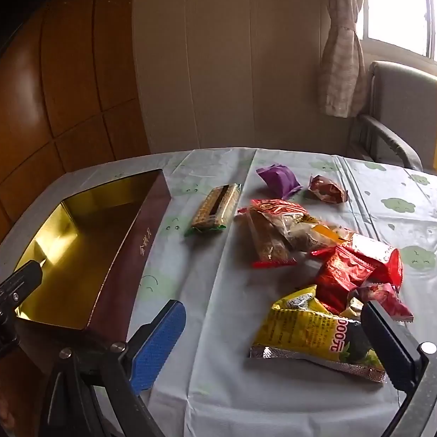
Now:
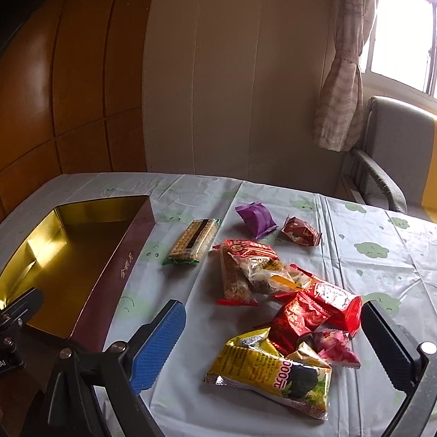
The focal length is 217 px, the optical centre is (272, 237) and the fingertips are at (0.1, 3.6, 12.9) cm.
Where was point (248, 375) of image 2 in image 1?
[300, 340]
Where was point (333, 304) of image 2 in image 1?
[374, 257]
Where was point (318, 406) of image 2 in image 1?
[378, 367]
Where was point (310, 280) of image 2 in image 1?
[347, 234]
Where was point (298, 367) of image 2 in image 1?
[355, 325]
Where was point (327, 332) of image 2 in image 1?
[374, 286]
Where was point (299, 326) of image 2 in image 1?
[345, 281]
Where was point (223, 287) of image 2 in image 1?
[256, 250]
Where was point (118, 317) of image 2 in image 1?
[141, 299]
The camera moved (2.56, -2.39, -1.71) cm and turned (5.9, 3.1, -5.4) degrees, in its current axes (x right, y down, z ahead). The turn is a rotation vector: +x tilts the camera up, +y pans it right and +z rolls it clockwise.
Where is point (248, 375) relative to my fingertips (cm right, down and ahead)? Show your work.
Same point in image 1: (300, 340)
Lens distortion: too large to triangulate
Estimated depth ≈ 15.5 cm
Right of the camera ≈ -2.0 cm
Down from the camera ≈ 11.6 cm
From the fingertips = (right, down, depth) − fingertips = (-2.0, 11.6, 15.5) − (0.1, 3.6, 12.9) = (-2.1, 8.0, 2.6) cm
Would closing now pinch that exact spot? no
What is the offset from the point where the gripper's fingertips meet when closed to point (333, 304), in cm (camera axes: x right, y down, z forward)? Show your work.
Same point in image 1: (374, 257)
Lens distortion: too large to triangulate
Estimated depth ≈ 23.8 cm
Right of the camera ≈ 7.1 cm
Down from the camera ≈ 7.9 cm
From the fingertips = (right, down, depth) − fingertips = (7.1, 7.9, 23.8) − (0.1, 3.6, 12.9) = (7.0, 4.3, 10.9) cm
Would closing now pinch that exact spot? no
